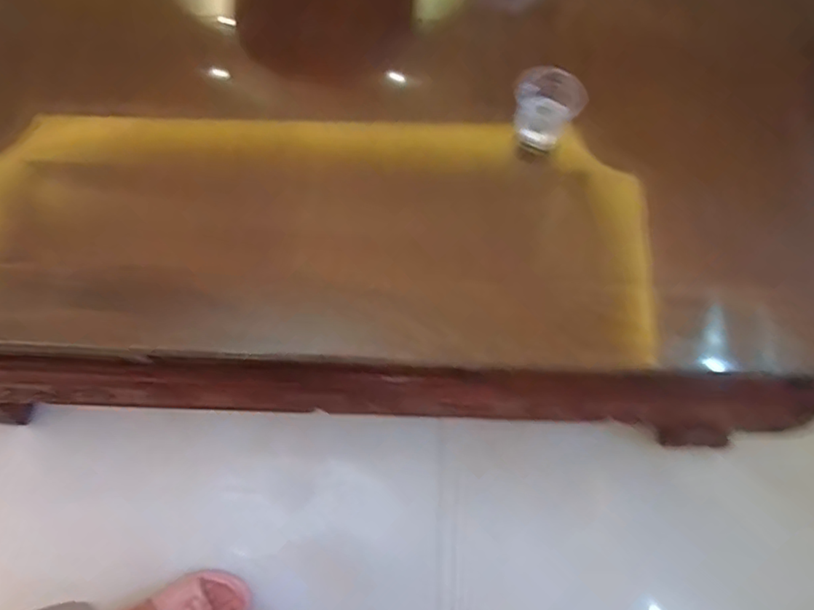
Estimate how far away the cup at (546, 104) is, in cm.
58.4
